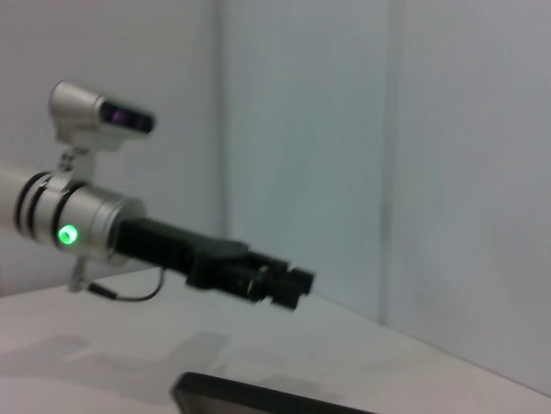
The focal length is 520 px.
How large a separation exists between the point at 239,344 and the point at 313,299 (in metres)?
0.163

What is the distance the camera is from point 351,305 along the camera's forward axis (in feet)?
2.291

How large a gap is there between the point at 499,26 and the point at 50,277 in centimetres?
69.5

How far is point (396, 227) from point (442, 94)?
0.163m

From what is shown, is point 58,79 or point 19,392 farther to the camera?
point 58,79

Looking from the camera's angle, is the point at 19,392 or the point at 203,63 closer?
the point at 19,392

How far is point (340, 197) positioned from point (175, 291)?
0.907 ft

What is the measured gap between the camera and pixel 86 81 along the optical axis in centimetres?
77.2

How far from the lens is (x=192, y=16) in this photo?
843mm

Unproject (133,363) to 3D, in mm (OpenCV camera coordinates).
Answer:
(-155, 163, 552)

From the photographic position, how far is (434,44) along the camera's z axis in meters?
0.550

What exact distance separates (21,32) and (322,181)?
45.7 centimetres

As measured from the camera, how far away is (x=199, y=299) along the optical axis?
727 mm

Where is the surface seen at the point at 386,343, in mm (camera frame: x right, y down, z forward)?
(122, 157, 606)

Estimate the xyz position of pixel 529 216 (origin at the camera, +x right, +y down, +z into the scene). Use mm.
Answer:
(229, 8, 487)

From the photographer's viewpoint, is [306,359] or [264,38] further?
[264,38]

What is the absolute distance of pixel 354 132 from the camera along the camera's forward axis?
2.170ft

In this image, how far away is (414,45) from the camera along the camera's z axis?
570 mm

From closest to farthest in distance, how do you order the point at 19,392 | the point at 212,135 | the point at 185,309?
the point at 19,392, the point at 185,309, the point at 212,135

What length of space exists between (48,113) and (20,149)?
0.211 feet

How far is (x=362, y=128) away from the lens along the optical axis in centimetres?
64.7

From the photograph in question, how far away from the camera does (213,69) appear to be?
2.892ft

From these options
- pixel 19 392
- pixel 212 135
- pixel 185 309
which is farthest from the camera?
pixel 212 135
